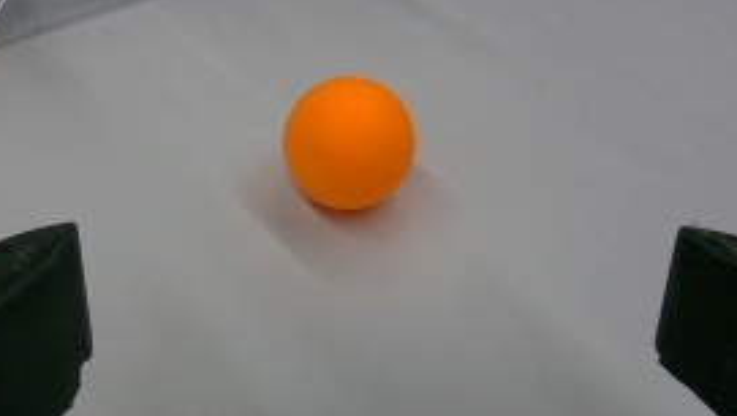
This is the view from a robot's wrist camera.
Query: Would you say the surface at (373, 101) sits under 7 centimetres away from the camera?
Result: Nope
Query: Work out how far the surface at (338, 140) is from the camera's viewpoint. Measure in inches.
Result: Around 6.5 inches.
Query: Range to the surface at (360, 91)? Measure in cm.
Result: That's 17.0 centimetres.
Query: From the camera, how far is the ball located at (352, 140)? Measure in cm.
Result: The depth is 16.5 centimetres.
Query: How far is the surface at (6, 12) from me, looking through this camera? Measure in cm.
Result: Somewhere near 24.1 centimetres.
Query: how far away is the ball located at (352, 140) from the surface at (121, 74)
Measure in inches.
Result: Roughly 4.5 inches in a straight line.
